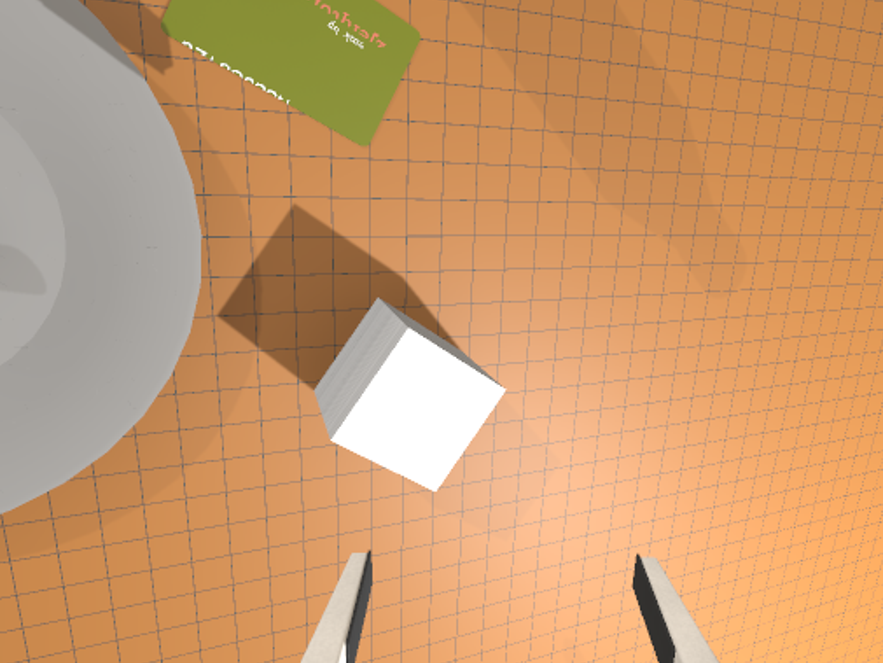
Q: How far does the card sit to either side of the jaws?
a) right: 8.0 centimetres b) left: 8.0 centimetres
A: b
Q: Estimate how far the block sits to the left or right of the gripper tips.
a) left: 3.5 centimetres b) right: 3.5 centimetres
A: a
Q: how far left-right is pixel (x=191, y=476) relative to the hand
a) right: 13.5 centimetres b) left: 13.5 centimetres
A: b
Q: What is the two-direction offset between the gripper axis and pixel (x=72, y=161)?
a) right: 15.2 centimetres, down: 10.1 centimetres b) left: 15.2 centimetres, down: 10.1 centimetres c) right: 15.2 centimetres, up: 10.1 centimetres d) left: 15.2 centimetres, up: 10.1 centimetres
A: d
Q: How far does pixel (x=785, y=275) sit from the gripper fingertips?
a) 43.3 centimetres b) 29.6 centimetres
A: b
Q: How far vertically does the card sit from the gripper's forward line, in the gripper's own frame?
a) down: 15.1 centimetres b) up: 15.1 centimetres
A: b
